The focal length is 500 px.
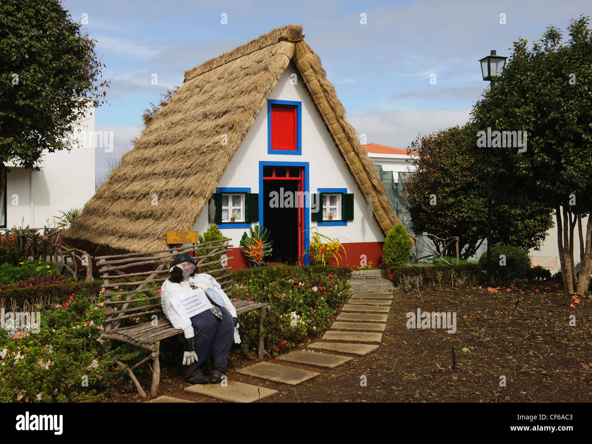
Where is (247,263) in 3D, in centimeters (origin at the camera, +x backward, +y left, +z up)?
(-1231, 121, -102)

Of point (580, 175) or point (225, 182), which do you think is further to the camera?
point (225, 182)

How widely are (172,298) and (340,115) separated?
338 inches

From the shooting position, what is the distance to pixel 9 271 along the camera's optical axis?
10449 millimetres

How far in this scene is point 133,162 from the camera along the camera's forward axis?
16.5m

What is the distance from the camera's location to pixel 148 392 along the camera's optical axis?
223 inches

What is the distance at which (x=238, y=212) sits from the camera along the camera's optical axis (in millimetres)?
12448

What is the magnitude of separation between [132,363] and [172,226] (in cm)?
490

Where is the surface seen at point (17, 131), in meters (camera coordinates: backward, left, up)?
(-11.20, 6.31, 2.06)

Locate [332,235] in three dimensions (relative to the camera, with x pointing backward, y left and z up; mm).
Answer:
(-13472, -984, -359)

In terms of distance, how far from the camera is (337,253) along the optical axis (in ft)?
43.7

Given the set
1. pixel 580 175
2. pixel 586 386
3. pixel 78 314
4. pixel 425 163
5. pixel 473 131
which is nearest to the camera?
pixel 586 386

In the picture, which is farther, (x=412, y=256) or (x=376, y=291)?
(x=412, y=256)

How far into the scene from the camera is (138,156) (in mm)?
16389

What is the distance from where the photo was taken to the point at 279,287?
346 inches

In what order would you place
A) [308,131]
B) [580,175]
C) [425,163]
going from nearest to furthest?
[580,175], [308,131], [425,163]

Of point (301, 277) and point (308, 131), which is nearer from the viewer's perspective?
point (301, 277)

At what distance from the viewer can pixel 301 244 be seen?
1319 cm

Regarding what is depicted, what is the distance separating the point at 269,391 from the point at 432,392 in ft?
5.94

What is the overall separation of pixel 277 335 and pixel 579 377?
12.8ft

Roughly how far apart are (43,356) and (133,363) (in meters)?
0.99

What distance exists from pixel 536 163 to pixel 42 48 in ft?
34.9

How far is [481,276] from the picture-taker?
12039 mm
